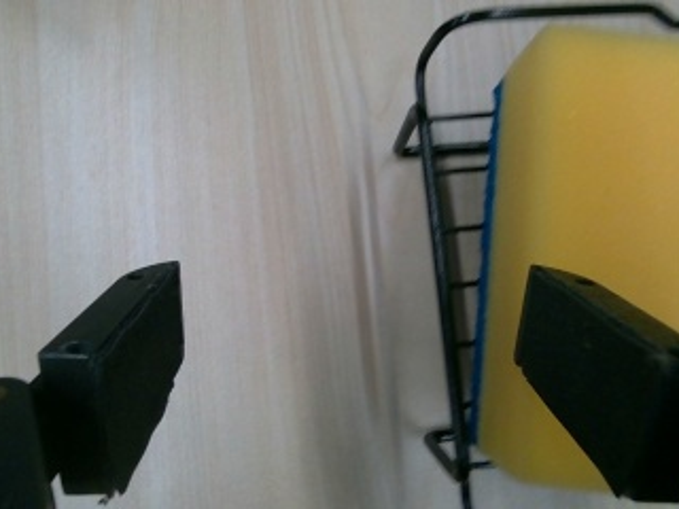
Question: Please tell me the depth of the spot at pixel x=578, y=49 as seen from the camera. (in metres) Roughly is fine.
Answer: 0.11

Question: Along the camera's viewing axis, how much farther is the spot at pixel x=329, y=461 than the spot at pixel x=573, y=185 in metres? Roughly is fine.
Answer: 0.05

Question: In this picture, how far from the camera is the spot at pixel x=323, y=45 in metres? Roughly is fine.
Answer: 0.18

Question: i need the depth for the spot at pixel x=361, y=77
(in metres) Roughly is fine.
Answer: 0.18

